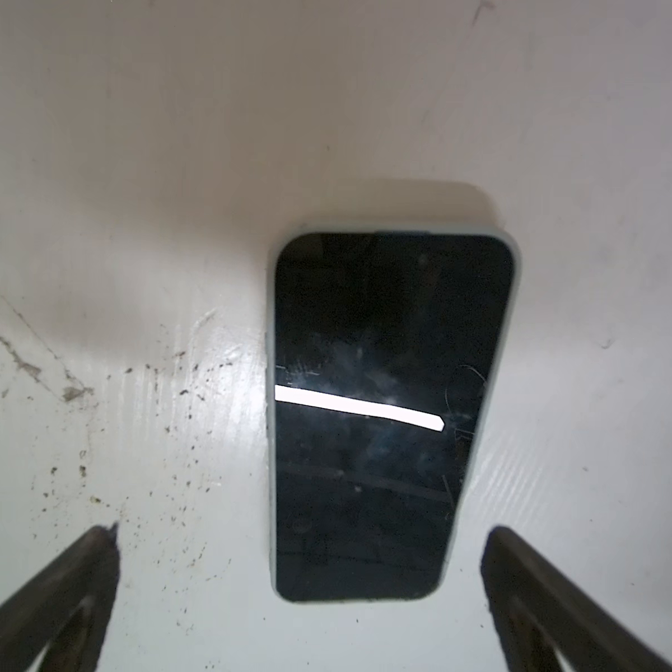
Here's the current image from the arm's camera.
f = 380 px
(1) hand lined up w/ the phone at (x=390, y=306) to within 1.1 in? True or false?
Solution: False.
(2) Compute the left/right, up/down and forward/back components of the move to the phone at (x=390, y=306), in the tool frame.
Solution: 1.1 in right, 1.7 in up, 1.8 in forward.
